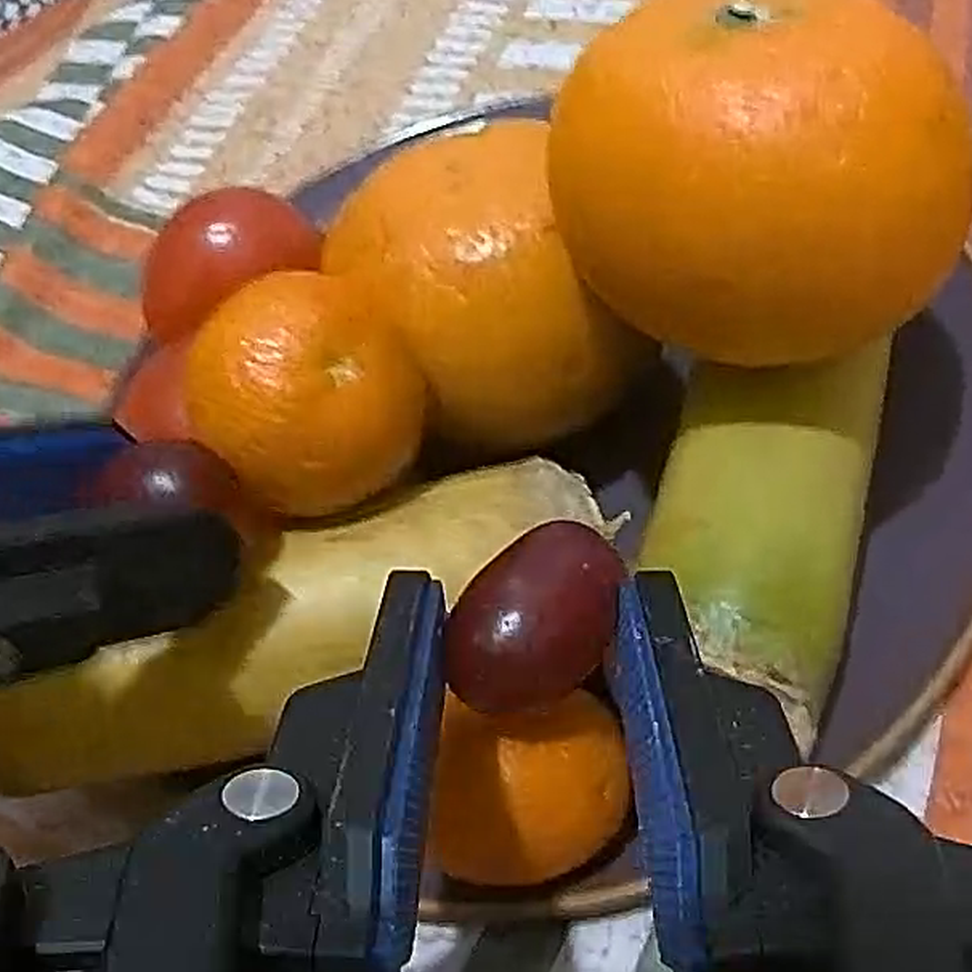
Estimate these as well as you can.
- Need the grape at 526,632's length. Reply in plain English.
- About 2.6 centimeters.
- What depth does the camera see the dark plate at? Reply in plain English.
- Estimated at 16.0 centimeters.
- If you measured straight from the grape at 526,632 to the dark plate at 953,443 with a ruler, what would you get? Reply in plain English.
- My estimate is 8.8 centimeters.
